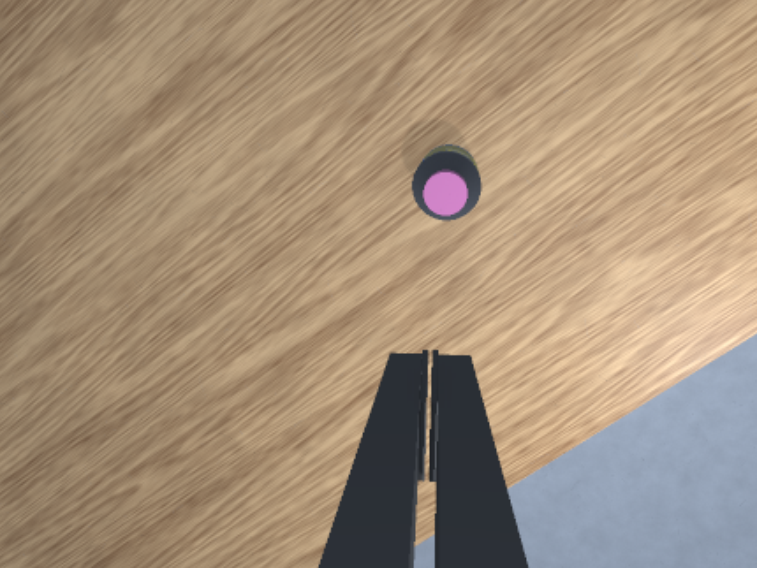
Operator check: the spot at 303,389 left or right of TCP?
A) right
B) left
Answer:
B)
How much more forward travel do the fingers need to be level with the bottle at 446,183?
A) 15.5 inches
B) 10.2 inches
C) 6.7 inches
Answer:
B)
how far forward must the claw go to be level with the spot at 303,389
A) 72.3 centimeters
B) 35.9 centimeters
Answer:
B)
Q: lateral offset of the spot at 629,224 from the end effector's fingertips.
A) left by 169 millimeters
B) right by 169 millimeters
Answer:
B)
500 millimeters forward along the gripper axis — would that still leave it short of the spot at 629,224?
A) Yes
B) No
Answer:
B)
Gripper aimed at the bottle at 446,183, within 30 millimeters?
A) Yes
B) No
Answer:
A)
